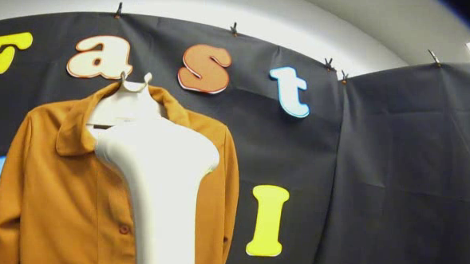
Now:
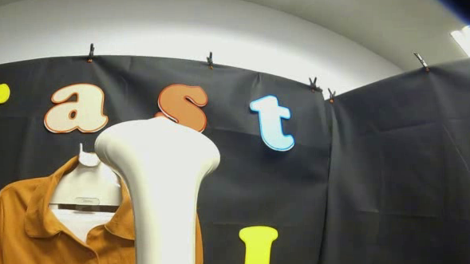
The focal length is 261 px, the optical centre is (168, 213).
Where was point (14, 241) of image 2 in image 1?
[41, 160]
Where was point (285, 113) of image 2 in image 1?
[302, 84]
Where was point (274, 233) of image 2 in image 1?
[285, 194]
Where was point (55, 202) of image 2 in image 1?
[91, 123]
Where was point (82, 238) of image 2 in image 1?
hidden
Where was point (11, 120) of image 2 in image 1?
[32, 64]
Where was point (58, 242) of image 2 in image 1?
[92, 161]
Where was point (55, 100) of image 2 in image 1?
[79, 48]
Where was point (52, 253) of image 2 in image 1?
[83, 173]
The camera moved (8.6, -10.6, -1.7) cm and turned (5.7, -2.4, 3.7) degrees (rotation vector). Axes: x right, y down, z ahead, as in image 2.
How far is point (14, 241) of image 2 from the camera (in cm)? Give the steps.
Same point in image 1: (41, 160)
Lens distortion: too large to triangulate
Depth by eye ≈ 42.4 cm
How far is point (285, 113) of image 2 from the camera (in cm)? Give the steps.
Same point in image 1: (302, 84)
Lens distortion: too large to triangulate
Depth by eye ≈ 95.7 cm
